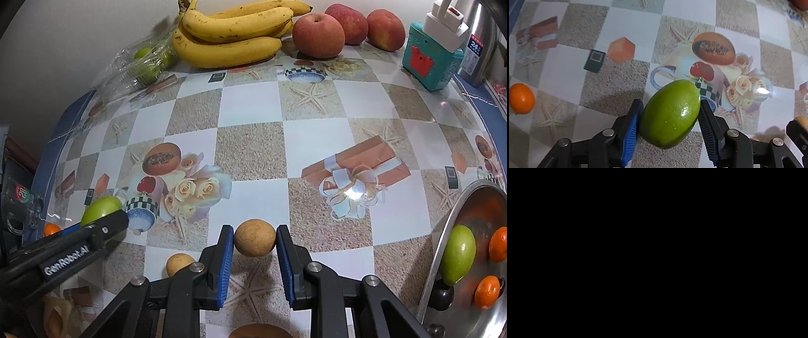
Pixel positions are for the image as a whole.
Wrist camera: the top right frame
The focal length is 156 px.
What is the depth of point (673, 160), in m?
0.132
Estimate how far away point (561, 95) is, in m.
0.141
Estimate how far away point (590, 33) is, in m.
0.167
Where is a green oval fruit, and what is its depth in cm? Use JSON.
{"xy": [669, 113], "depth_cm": 9.3}
